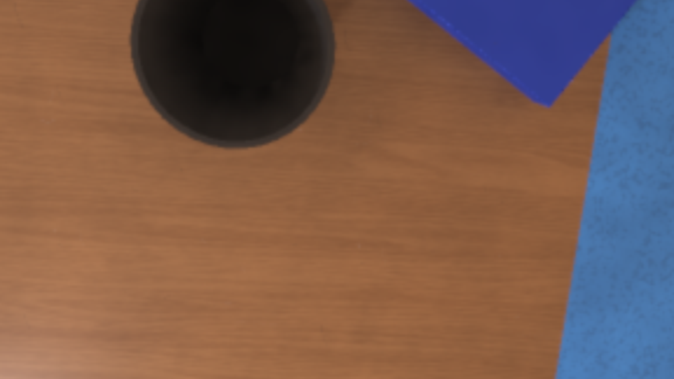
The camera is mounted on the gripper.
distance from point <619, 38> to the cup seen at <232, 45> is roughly 21.1 centimetres
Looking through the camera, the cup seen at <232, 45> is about 39.4 centimetres away.
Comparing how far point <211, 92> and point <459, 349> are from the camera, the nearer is point <211, 92>.
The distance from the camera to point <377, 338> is 44.1 centimetres.
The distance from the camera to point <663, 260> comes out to 43.8 centimetres.
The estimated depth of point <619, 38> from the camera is 40.7 centimetres.
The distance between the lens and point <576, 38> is 37.6 centimetres.
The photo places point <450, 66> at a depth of 40.6 centimetres.
